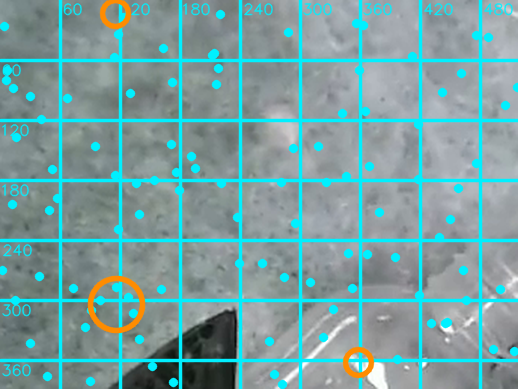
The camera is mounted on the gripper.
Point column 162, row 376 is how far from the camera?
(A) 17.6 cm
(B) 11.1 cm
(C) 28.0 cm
B
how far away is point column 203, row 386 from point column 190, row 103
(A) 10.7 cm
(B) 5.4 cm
B
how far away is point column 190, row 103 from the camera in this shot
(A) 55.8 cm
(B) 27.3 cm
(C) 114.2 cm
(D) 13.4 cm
D
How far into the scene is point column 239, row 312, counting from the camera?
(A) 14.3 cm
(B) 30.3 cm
A
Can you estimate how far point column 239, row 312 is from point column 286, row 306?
1.0 cm
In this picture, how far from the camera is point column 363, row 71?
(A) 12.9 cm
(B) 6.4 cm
A
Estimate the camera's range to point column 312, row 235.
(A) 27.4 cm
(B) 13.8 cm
B
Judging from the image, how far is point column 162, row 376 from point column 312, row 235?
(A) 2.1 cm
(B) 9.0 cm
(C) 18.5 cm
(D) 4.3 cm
D
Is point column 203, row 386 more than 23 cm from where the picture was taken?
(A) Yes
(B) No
B
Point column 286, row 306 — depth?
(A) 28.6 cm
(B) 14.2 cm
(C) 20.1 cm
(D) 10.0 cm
B
